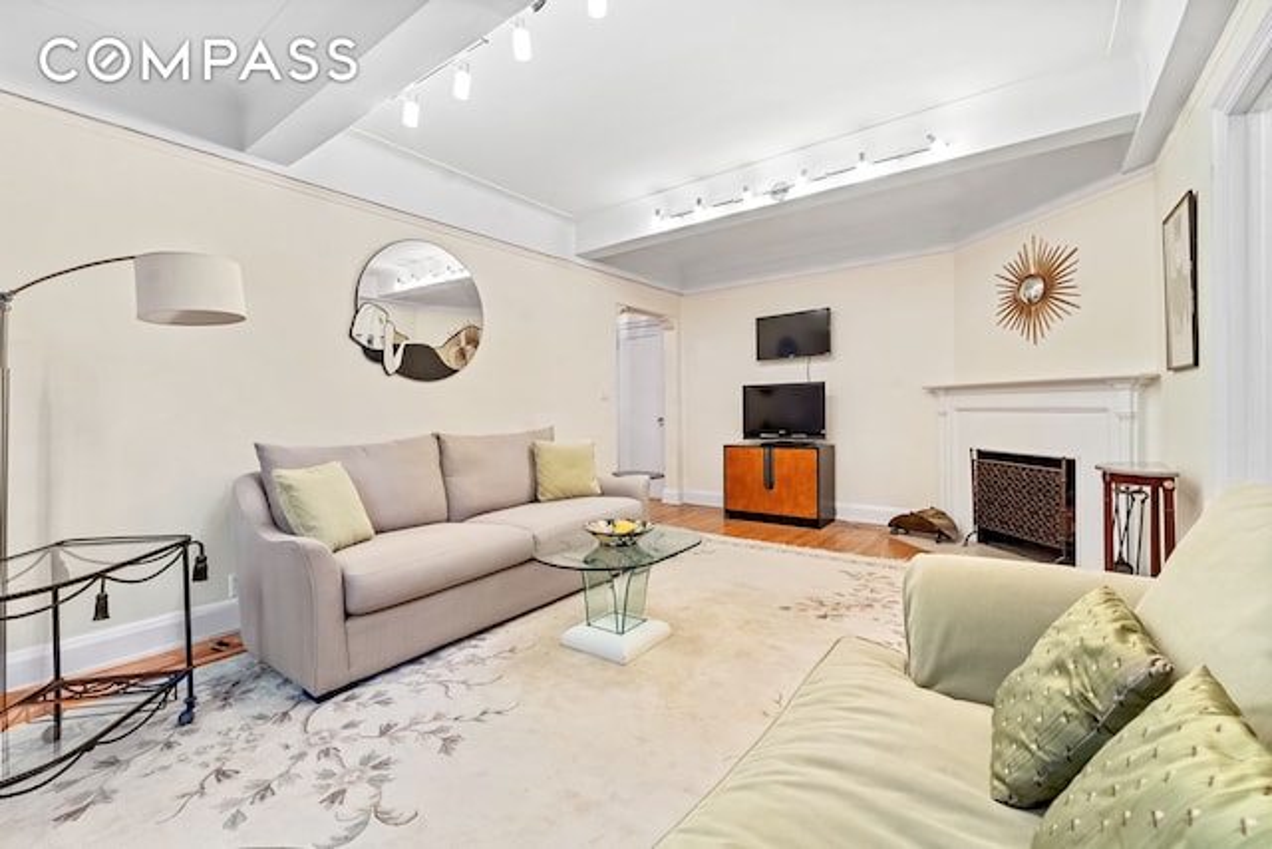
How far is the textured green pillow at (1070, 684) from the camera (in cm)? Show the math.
Endpoints: (989, 794), (1150, 636)
Actual span ≈ 36.6 cm
Span in pixels = √((1150 - 989)² + (794 - 636)²) = 226 px
Focal length ≈ 560 px
Distance from the camera = focal length · actual span / span in pixels = 560 · 36.6 / 226 = 90.7 cm
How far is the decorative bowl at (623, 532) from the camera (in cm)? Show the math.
Endpoints: (585, 526), (651, 531)
Actual span ≈ 29.9 cm
Span in pixels = √((651 - 585)² + (531 - 526)²) = 66 px
Distance from the camera = focal length · actual span / span in pixels = 560 · 29.9 / 66 = 253.7 cm
